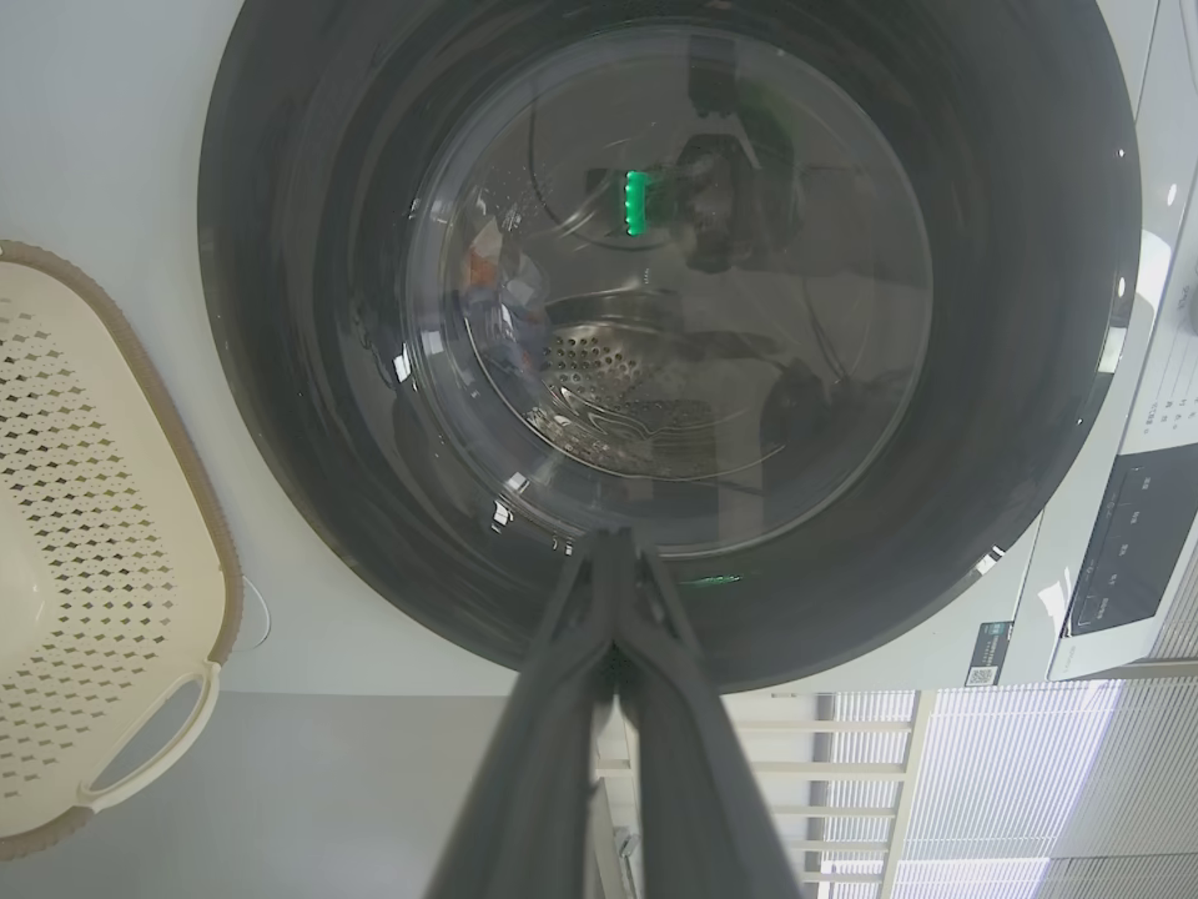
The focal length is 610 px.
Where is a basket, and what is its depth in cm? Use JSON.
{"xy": [35, 560], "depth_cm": 40.2}
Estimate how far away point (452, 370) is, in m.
0.368
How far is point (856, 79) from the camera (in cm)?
28.2
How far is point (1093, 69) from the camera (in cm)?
24.5
